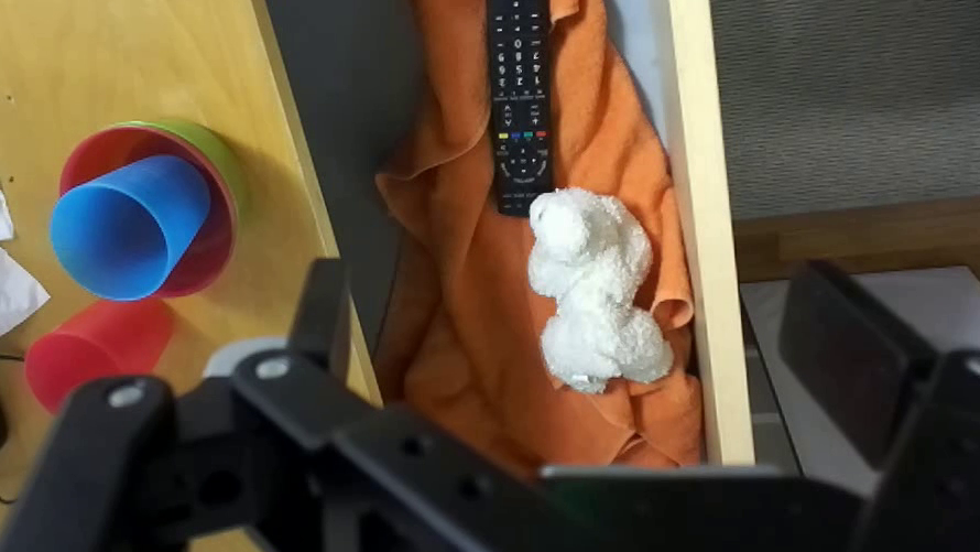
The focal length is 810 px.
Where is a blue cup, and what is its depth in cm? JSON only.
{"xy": [128, 251], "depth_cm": 51.5}
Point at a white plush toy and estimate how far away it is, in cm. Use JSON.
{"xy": [588, 262], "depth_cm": 66.1}
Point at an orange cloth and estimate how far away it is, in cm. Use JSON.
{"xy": [466, 317], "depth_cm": 77.7}
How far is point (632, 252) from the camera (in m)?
0.676
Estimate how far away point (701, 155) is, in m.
0.533
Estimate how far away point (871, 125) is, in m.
1.179
